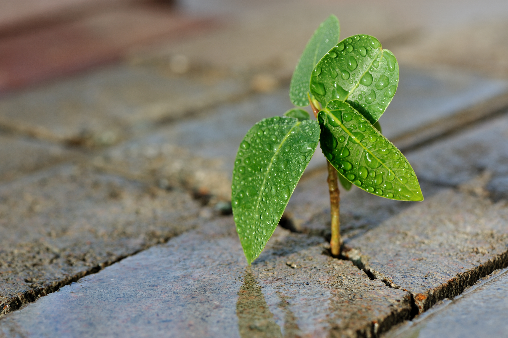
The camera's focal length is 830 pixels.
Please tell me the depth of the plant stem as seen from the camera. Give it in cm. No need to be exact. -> 32 cm
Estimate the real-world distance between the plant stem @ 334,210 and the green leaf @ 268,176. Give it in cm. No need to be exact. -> 4 cm
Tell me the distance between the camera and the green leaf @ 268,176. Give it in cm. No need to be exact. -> 29 cm
